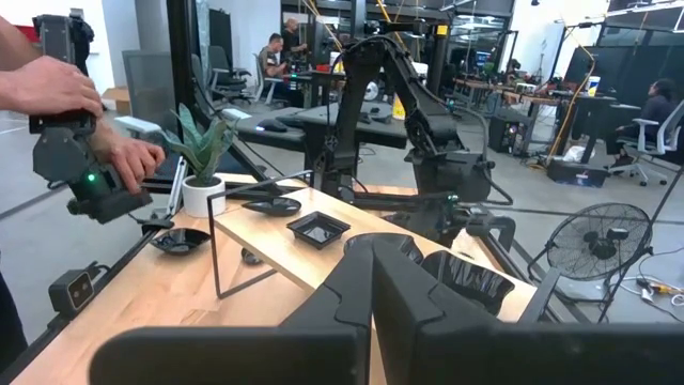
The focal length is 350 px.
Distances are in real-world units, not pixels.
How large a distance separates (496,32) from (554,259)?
12.604ft

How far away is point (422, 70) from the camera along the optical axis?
1.258 metres

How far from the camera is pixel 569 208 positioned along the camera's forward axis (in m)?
3.151

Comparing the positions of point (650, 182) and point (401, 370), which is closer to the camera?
point (401, 370)

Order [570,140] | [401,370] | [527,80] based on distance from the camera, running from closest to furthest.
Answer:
[401,370] < [570,140] < [527,80]

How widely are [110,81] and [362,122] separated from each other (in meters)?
3.810

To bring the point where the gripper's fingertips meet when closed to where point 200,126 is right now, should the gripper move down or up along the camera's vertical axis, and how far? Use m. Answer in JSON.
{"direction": "up", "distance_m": 0.182}

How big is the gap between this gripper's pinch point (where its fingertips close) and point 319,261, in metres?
0.310

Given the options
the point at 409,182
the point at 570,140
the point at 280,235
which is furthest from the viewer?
the point at 570,140

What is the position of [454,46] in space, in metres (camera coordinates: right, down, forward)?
(1.646, -2.112, 4.915)

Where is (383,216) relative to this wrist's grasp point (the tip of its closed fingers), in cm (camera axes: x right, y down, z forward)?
(10.0, 3.6, 76.7)

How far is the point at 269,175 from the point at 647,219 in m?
1.990

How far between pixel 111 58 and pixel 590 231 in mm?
4635

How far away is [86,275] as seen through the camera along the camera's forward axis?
50.9 cm

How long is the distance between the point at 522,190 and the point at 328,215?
3502 mm

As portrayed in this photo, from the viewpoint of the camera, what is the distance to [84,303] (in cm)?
50.8

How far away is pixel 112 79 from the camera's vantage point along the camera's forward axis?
12.512 feet

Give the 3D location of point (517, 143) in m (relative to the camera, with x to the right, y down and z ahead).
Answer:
(2.353, -0.673, 4.547)

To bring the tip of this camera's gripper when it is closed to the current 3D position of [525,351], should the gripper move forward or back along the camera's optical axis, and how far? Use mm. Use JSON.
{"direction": "back", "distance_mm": 73}

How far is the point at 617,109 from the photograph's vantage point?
3502mm

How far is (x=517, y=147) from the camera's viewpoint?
4.542 meters

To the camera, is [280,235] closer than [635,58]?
Yes

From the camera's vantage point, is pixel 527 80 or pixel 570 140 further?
pixel 527 80

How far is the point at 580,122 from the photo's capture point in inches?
143.15

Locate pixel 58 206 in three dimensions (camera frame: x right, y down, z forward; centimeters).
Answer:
(-201.4, 8.6, 246.2)

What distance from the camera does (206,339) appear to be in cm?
3.4

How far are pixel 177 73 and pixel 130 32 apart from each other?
403.6 cm
